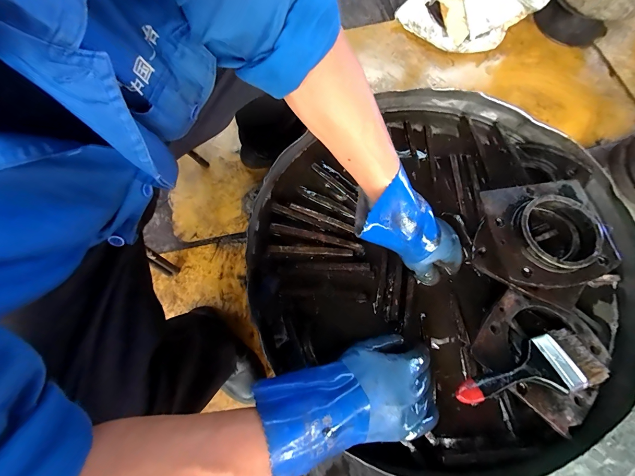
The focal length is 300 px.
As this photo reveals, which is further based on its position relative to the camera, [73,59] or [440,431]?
[440,431]

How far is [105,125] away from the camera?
20.0 centimetres

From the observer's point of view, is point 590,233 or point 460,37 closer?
point 590,233

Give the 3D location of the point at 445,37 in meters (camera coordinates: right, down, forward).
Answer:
(0.471, -0.736, 1.098)

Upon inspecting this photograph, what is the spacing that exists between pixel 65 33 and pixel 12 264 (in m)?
0.20

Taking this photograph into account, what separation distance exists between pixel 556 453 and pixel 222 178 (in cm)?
92.5

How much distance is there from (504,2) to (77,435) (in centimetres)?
150.8

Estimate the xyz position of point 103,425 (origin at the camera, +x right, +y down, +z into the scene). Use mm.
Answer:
(-189, 165, 263)

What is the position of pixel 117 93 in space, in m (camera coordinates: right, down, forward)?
(-0.134, -0.097, 0.199)

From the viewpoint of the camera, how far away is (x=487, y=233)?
47.4cm

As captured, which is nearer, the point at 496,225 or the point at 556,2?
the point at 496,225

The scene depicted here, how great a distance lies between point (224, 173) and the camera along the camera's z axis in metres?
0.93

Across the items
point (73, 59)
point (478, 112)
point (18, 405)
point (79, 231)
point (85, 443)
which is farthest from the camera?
point (478, 112)

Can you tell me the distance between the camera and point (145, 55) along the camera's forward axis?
0.25 metres

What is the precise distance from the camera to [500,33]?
1.08m

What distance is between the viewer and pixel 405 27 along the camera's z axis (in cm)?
111.0

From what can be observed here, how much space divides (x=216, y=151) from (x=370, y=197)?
0.71m

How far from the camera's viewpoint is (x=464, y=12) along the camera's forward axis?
1058mm

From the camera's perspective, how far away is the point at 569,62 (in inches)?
42.85

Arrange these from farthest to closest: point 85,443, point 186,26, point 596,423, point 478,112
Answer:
point 478,112 > point 596,423 > point 186,26 > point 85,443

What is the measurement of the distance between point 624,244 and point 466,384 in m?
0.34

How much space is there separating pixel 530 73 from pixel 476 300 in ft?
3.45

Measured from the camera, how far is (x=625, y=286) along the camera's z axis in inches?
17.96
